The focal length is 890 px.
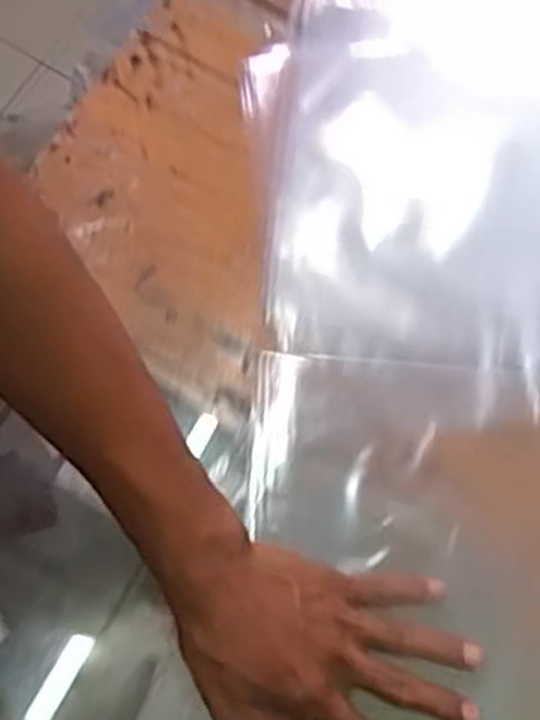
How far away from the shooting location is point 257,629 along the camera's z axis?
502 millimetres

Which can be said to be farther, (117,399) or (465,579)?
(465,579)

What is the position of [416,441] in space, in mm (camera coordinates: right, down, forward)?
(94, 50, 588)

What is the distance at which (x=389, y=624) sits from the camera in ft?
1.820

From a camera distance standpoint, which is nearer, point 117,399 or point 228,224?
point 117,399

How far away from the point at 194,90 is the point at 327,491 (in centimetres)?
29.5

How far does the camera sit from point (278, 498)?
576mm

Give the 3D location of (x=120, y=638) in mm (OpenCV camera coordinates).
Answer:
(-89, 162, 556)

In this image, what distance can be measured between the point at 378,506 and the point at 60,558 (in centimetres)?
19.9

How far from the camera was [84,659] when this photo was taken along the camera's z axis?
55.0 centimetres

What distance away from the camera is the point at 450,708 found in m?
0.541

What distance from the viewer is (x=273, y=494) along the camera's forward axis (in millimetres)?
577

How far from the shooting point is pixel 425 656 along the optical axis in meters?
0.554

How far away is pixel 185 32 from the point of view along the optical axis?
2.052 ft

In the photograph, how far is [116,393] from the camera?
44.9 cm

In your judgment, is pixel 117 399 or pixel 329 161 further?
pixel 329 161

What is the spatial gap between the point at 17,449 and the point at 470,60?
1.348ft

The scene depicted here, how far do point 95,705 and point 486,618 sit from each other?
0.238 meters

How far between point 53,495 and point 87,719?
12.7 centimetres

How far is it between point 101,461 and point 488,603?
10.29 inches

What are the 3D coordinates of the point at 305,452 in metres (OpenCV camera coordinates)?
(0.022, 0.056, 0.583)
